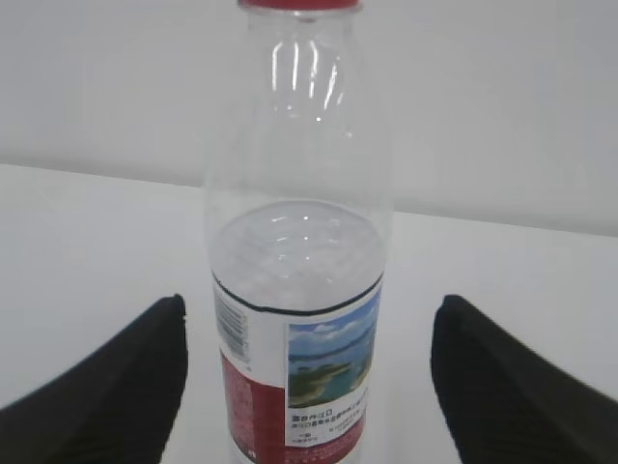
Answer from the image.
Need to know the nearer one: point (518,274) or the bottle. Don't guess: give 'unknown' if it isn't shown.
Going with the bottle.
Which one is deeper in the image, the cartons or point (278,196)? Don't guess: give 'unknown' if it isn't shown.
unknown
